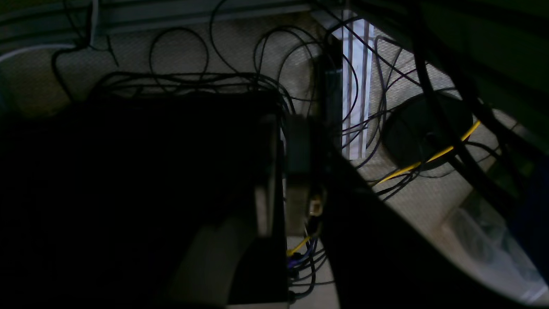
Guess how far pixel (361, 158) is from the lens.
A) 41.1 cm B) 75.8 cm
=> B
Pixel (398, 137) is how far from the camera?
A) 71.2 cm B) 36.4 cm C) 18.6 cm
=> A
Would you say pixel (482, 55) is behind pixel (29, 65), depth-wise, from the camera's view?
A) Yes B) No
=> B
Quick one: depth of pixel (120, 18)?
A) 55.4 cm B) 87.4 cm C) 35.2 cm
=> A
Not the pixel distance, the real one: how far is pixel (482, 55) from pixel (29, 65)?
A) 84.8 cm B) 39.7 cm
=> A
